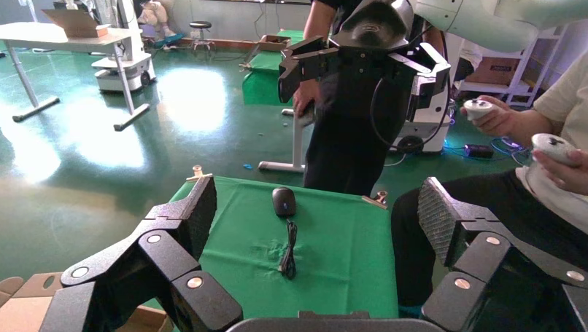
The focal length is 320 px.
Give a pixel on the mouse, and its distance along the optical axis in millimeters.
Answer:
(284, 200), 820 millimeters

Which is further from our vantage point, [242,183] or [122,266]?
[242,183]

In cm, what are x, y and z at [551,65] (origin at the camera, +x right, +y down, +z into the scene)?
(273.7, -107.4, 331.6)

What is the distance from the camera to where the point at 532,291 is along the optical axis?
0.09 metres

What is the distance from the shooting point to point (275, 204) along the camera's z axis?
2.705ft

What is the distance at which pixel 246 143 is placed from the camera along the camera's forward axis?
2580 mm

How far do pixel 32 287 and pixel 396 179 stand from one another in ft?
6.58

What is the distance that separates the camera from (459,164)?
2.41m

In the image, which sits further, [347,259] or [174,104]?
[174,104]

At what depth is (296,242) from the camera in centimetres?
74.3

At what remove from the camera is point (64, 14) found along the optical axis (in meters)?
2.47

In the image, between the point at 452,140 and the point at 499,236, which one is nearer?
the point at 499,236

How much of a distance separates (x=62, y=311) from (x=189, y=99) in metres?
3.44

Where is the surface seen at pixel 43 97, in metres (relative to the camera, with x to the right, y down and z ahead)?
(-2.447, -0.673, 3.111)

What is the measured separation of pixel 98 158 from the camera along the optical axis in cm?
227.7

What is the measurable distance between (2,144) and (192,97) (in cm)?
156.0

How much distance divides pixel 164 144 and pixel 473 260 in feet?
8.65

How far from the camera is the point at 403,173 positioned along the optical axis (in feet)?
7.44
